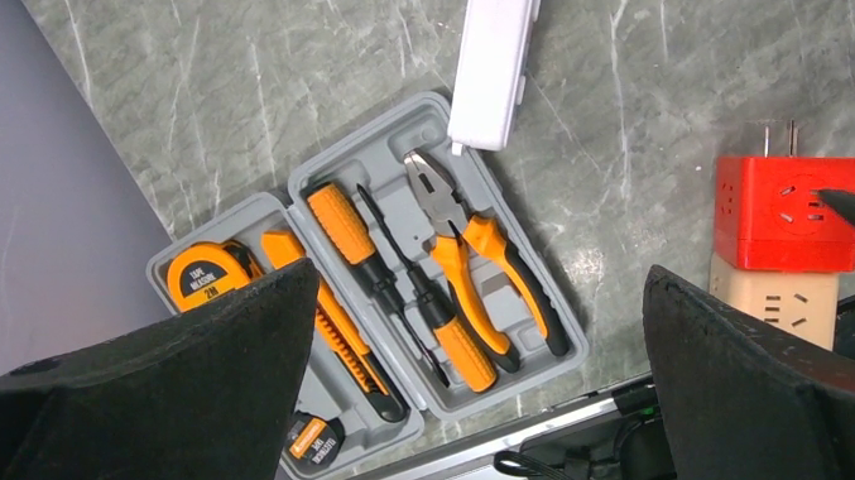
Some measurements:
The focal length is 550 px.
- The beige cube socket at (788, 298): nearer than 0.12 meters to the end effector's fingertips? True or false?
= False
